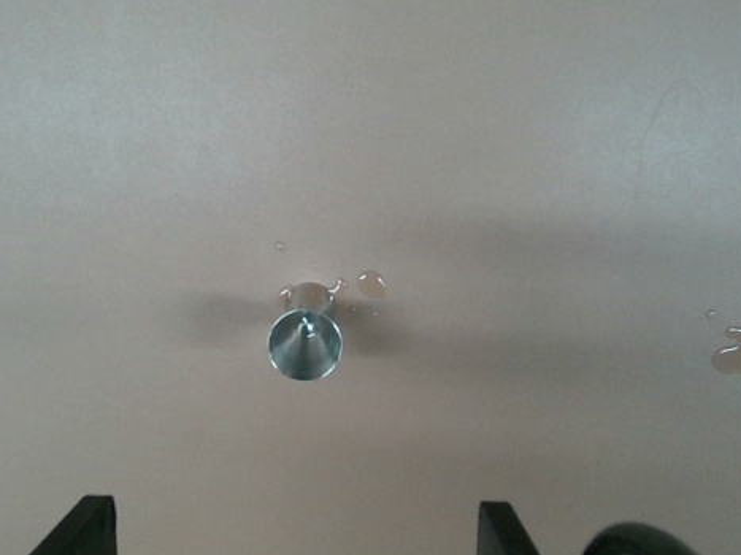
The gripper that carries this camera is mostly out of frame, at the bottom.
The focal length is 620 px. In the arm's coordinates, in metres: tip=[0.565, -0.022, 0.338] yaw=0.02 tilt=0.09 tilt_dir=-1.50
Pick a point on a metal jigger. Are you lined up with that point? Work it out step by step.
Metal jigger: at (307, 343)
Spot straight below the gripper: (317, 328)
Error right in the picture ≈ -0.008 m
Error up in the picture ≈ -0.010 m
Picture right, in the arm's axes = (cos(yaw), sin(yaw)) = (cos(0.02), sin(0.02)) = (1.000, 0.020)
Picture up, in the arm's axes = (-sin(yaw), cos(yaw)) = (-0.020, 1.000)
Move = error right × picture right + error up × picture up = -0.008 × (1.000, 0.020) + (-0.010) × (-0.020, 1.000) = (-0.008, -0.010) m
New position = tip + move = (0.565, -0.022) + (-0.008, -0.010) = (0.557, -0.032) m
Length of the move = √((-0.008)² + (-0.010)²) = 0.013 m
Lined up (within 0.02 m)? 0.013 < 0.02, so yes
